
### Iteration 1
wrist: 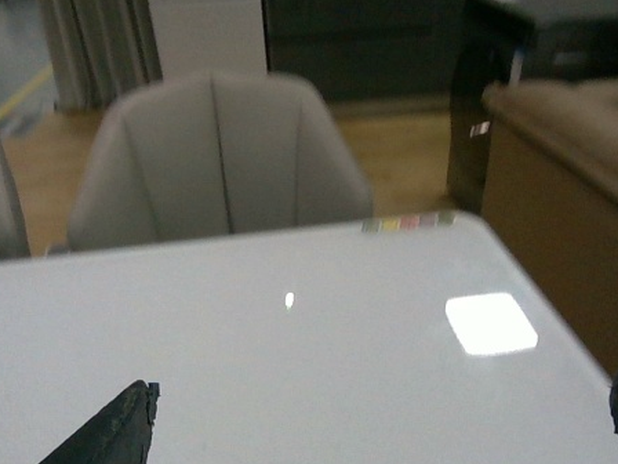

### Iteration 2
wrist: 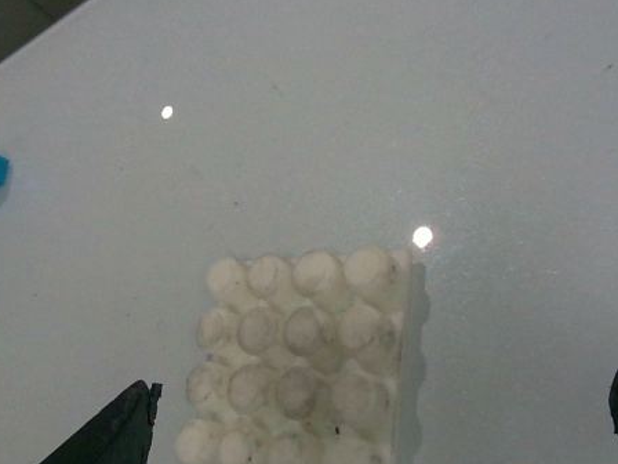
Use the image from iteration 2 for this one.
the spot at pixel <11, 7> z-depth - 797 millimeters
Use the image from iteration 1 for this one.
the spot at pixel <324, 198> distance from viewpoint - 888 millimeters
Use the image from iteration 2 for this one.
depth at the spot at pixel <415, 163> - 326 millimeters
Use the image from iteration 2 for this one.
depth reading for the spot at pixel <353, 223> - 333 millimeters
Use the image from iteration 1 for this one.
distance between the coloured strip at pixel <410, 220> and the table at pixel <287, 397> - 404 millimeters
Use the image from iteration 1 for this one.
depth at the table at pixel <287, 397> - 553 millimeters
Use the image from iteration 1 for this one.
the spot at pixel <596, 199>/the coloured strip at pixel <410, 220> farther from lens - the spot at pixel <596, 199>
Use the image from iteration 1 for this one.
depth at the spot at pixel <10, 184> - 861 millimeters
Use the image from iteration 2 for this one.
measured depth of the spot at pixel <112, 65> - 552 millimeters
